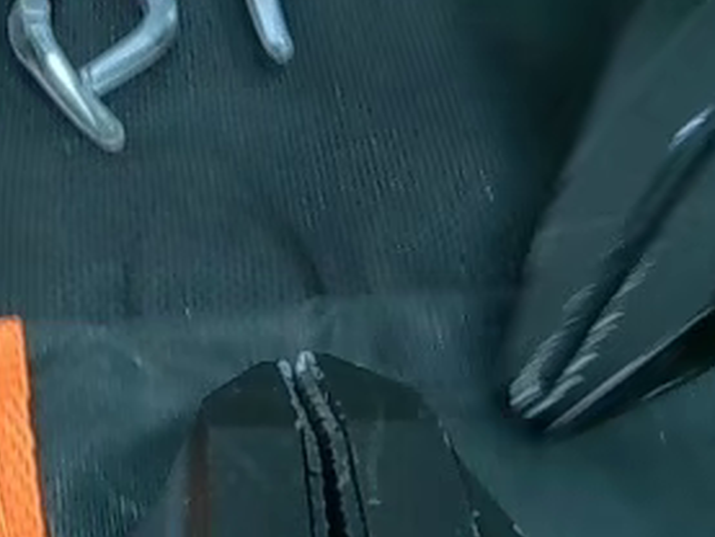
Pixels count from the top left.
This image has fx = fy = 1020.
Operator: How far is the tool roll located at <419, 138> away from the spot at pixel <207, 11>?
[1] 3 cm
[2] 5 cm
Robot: 1
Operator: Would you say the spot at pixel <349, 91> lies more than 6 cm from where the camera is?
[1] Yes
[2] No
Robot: 1
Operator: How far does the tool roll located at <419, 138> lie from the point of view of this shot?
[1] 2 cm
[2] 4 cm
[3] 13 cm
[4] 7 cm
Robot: 3
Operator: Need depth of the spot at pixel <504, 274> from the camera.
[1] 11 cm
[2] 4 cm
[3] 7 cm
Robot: 1
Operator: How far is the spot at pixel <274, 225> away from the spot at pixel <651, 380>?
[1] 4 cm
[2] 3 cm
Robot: 1
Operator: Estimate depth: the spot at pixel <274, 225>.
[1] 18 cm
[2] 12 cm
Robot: 2
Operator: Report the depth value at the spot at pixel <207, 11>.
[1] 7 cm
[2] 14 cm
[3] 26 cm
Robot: 2
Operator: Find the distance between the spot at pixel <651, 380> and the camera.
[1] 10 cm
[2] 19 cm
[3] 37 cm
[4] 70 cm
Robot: 1
